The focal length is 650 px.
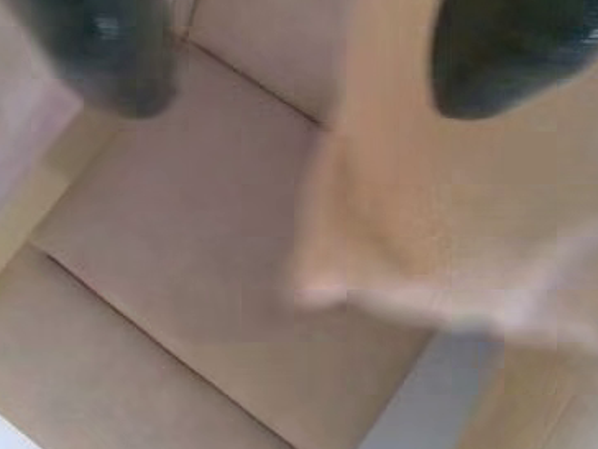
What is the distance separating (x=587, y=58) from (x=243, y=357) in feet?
2.849

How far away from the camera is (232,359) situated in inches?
35.92

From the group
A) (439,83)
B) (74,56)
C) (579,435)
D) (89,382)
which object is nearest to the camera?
(74,56)

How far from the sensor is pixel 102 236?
903 millimetres

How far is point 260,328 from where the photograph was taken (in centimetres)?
92.1

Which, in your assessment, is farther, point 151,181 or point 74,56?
point 151,181

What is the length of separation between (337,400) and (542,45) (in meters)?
0.892

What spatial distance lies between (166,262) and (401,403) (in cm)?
41.0

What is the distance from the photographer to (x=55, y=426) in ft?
2.859

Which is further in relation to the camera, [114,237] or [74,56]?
[114,237]

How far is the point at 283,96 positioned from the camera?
3.176 ft

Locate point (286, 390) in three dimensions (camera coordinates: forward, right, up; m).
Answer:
(0.919, -0.018, -0.226)

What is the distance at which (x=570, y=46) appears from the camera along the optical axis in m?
0.073

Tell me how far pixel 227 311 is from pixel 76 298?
20.9 cm

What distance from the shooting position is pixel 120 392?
2.906 feet

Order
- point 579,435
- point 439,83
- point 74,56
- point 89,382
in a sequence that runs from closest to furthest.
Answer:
1. point 74,56
2. point 439,83
3. point 579,435
4. point 89,382

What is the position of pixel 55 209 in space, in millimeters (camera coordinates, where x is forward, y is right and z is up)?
(897, -341, 20)

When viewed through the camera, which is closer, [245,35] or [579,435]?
[579,435]

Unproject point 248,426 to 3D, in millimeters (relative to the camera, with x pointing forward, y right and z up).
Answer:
(909, -69, -272)

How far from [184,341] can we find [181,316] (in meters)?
0.033

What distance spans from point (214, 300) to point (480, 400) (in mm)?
367

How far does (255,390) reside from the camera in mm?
913

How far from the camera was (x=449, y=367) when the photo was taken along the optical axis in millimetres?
1038
